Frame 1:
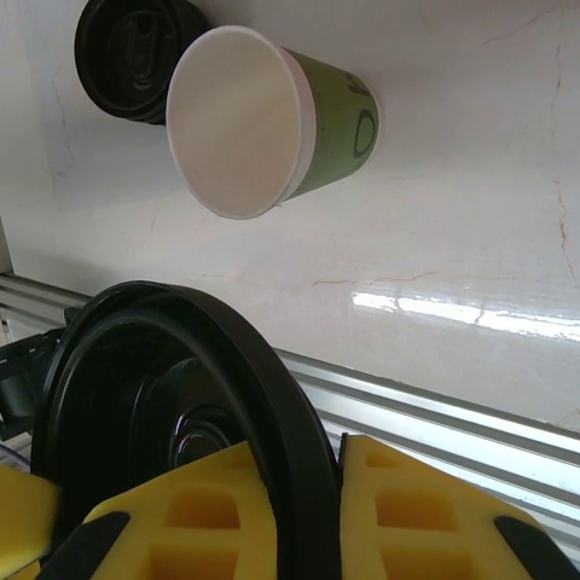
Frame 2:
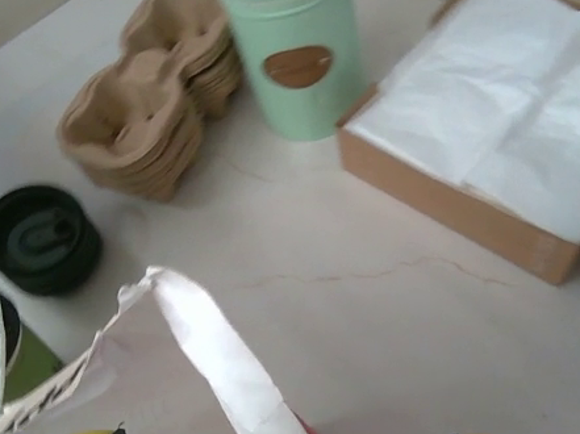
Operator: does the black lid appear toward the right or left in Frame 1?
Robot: left
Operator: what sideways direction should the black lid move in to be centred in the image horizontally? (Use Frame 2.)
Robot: right
